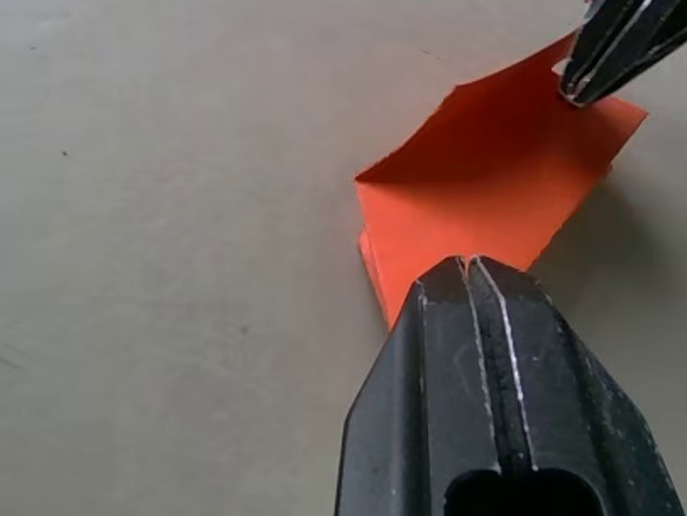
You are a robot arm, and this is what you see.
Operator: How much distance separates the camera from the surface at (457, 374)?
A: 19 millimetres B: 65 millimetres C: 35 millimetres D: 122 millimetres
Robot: B: 65 millimetres
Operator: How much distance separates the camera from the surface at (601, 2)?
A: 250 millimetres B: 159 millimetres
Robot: B: 159 millimetres
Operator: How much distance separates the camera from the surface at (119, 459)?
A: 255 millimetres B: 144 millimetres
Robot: B: 144 millimetres
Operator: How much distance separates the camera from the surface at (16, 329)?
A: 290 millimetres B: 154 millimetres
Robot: B: 154 millimetres
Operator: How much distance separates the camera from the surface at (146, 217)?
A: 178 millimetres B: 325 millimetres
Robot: A: 178 millimetres
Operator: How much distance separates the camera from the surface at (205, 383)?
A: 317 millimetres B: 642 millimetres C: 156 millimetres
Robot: C: 156 millimetres
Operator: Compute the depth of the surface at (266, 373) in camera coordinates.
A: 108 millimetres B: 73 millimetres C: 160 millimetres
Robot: C: 160 millimetres
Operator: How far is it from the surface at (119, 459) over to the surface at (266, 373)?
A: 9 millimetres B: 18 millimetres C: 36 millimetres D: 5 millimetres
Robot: C: 36 millimetres
